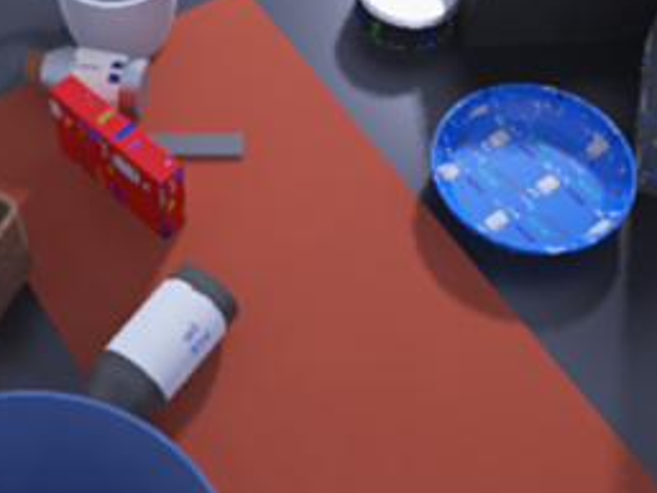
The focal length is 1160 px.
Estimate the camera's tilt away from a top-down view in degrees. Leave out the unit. 31
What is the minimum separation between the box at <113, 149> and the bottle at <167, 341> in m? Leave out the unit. 0.04
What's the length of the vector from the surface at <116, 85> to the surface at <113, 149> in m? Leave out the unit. 0.09
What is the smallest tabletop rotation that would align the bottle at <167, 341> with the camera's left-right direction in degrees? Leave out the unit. 56
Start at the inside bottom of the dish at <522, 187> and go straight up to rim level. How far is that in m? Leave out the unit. 0.02
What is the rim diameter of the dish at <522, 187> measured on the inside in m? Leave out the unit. 0.14
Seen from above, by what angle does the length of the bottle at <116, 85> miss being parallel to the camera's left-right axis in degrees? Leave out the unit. 10
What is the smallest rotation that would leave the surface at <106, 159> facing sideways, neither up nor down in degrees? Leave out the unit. 0
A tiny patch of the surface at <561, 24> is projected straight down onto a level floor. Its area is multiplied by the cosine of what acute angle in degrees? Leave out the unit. 90
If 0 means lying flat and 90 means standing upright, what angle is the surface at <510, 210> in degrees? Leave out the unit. 0
